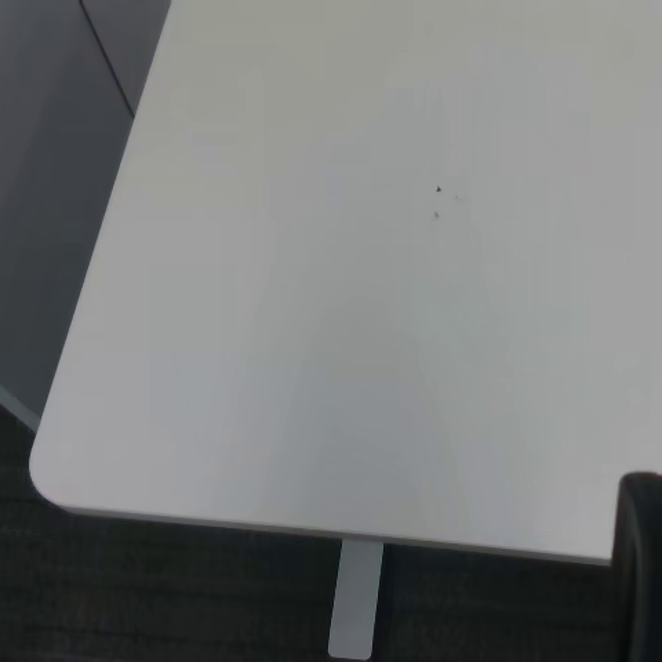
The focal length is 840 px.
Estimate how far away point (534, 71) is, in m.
0.609
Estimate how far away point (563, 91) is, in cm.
60.0
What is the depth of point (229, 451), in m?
0.492
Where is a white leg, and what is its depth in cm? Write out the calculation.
Position in the image: (350, 640)
Edges: (335, 597), (377, 602)
Span in the image = √((377 - 335)² + (602 - 597)²) = 42 px
True span ≈ 6.5 cm
Depth = focal length · true span / span in the image = 840 · 6.5 / 42 = 130.0 cm
